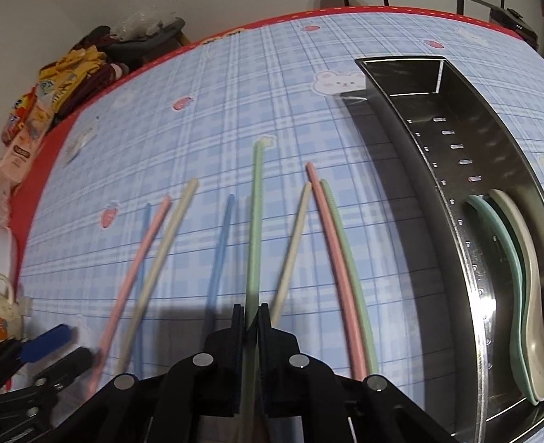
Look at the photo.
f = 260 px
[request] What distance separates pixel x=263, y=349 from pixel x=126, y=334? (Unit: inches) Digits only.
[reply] 5.7
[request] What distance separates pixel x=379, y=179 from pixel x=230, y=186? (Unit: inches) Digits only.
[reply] 4.5
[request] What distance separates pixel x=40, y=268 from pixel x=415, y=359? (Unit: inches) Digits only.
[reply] 16.5
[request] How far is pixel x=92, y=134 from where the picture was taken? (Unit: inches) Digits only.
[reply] 13.2
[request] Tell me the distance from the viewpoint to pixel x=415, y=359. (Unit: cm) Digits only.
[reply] 11.5
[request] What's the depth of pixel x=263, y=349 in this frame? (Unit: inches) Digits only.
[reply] 3.3
